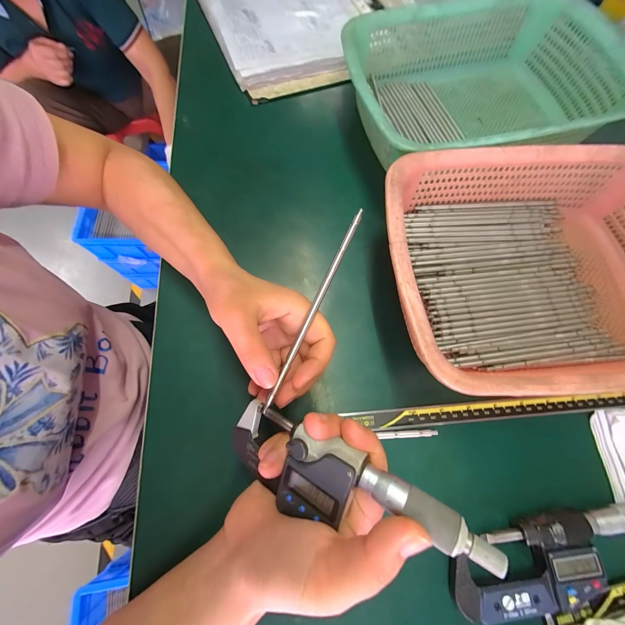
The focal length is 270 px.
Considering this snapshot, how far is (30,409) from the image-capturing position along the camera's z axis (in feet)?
0.638

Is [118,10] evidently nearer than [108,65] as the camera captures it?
Yes

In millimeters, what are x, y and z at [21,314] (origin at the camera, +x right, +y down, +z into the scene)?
(-206, 2, 192)

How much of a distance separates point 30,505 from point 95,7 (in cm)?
100.6

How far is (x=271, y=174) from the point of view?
1.100 ft

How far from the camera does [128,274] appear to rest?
35.88 inches

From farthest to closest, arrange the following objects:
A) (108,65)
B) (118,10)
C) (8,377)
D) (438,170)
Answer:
(108,65) > (118,10) > (438,170) > (8,377)

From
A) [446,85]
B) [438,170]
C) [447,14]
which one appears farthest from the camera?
[446,85]

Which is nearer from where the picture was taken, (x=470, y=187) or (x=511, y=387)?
(x=511, y=387)

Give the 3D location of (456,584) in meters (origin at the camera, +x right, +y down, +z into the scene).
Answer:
(0.107, 0.202, 0.201)

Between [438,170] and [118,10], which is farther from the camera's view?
[118,10]

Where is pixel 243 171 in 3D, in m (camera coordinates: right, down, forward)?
(-0.086, -0.175, 0.334)

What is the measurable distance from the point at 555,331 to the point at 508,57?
39.2cm

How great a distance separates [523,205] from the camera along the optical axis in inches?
11.84

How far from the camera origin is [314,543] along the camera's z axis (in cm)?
13.6

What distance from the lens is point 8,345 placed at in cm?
18.1

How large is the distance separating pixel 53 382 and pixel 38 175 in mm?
155

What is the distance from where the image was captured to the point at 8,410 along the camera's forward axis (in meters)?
0.185

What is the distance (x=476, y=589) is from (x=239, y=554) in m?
0.184

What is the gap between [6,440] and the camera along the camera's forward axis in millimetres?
180

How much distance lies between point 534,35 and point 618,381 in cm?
43.6

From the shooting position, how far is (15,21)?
1.989 feet

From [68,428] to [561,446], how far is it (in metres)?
0.427
